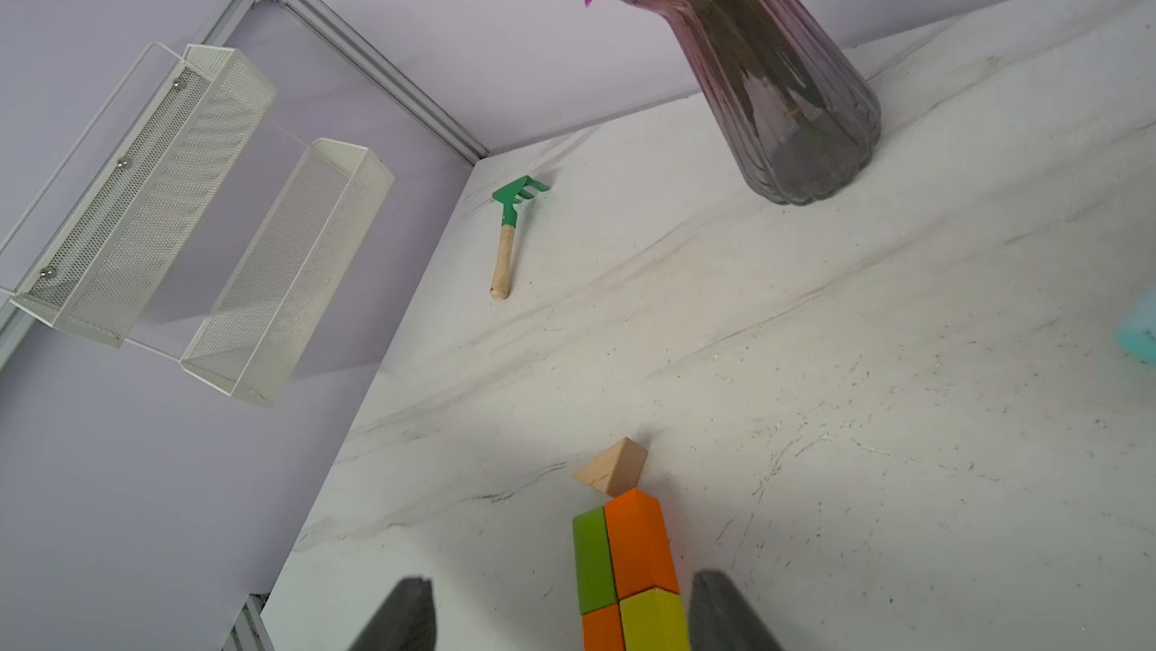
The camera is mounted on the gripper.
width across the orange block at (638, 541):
39 mm.
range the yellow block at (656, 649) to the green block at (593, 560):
70 mm.
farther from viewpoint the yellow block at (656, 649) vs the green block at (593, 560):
The green block.
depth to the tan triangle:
394 mm.
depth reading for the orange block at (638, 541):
354 mm.
